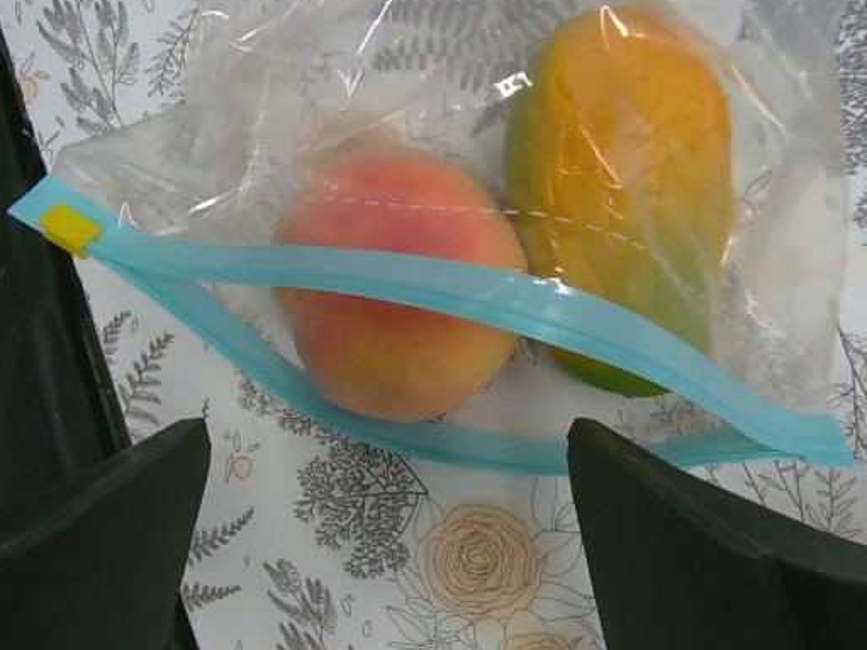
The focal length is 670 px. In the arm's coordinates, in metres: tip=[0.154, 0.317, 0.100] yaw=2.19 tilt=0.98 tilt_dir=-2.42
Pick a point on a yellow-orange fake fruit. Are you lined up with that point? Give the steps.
Yellow-orange fake fruit: at (620, 124)
Where the gripper would land, going straight down: (425, 427)
Error right in the image ~ 0.059 m
Error up in the image ~ 0.084 m
Image right, in the arm's axes = (cos(yaw), sin(yaw)) = (cos(2.19), sin(2.19)) = (-0.580, 0.814)
Image up, in the arm's axes = (-sin(yaw), cos(yaw)) = (-0.814, -0.580)
Move = error right * image right + error up * image up = 0.059 * (-0.580, 0.814) + 0.084 * (-0.814, -0.580) = (-0.103, -0.001) m
New position = tip + move = (0.154, 0.317) + (-0.103, -0.001) = (0.051, 0.316) m
Distance to move = sqrt((-0.103)**2 + (-0.001)**2) = 0.103 m
Lined up (within 0.02 m)? 0.103 >= 0.02, so no
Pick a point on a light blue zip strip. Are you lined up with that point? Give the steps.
Light blue zip strip: at (548, 311)
Where the gripper would land, going straight down: (425, 427)
Error right in the image ~ 0.037 m
Error up in the image ~ 0.028 m
Image right, in the arm's axes = (cos(yaw), sin(yaw)) = (cos(2.19), sin(2.19)) = (-0.580, 0.814)
Image up, in the arm's axes = (-sin(yaw), cos(yaw)) = (-0.814, -0.580)
Move = error right * image right + error up * image up = 0.037 * (-0.580, 0.814) + 0.028 * (-0.814, -0.580) = (-0.044, 0.014) m
New position = tip + move = (0.154, 0.317) + (-0.044, 0.014) = (0.110, 0.331) m
Distance to move = sqrt((-0.044)**2 + 0.014**2) = 0.046 m
Lined up (within 0.02 m)? 0.046 >= 0.02, so no
